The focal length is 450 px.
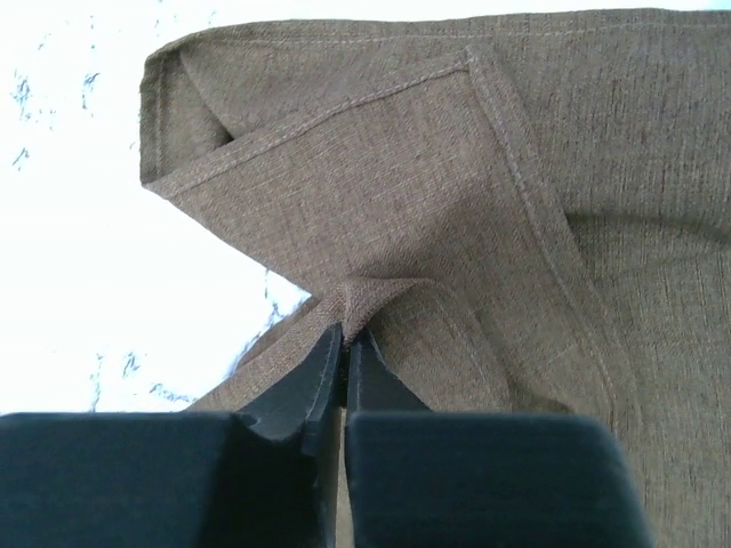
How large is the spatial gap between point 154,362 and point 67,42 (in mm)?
188

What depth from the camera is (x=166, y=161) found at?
0.659 feet

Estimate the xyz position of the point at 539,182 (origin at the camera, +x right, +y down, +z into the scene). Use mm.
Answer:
(53, -30, 138)

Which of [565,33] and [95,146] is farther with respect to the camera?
[95,146]

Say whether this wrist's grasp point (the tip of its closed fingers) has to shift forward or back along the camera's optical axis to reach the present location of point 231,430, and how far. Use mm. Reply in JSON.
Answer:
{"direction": "back", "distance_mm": 113}

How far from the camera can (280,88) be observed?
18.4 centimetres

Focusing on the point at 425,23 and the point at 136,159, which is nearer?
the point at 425,23

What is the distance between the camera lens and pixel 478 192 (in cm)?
14.5

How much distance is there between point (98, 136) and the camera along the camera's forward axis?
248 mm

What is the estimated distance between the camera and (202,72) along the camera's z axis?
19.5cm

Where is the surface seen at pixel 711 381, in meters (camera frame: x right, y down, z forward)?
(0.132, 0.039, 0.170)

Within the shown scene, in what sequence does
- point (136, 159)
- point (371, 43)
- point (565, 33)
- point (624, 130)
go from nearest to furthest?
1. point (624, 130)
2. point (565, 33)
3. point (371, 43)
4. point (136, 159)

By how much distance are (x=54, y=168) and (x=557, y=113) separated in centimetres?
28.2

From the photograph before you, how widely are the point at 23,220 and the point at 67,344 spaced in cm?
8.8

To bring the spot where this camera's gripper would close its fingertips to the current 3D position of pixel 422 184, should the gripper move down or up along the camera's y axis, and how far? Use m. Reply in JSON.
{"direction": "up", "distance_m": 0.051}

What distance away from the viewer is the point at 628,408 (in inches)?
6.95

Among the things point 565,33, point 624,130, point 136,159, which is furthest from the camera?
point 136,159

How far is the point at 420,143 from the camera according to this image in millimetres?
152

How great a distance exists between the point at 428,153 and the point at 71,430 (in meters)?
0.137

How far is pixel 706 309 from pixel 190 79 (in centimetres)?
23.2

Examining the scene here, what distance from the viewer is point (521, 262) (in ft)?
0.500

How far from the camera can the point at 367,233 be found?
0.536 feet

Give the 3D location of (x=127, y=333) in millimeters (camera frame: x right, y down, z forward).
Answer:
(-156, 35, 286)

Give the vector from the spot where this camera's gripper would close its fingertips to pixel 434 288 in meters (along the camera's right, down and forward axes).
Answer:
(0.030, -0.016, 0.012)

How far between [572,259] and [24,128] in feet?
1.028

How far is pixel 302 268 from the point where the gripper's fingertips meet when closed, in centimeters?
4.1

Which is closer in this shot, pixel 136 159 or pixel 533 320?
pixel 533 320
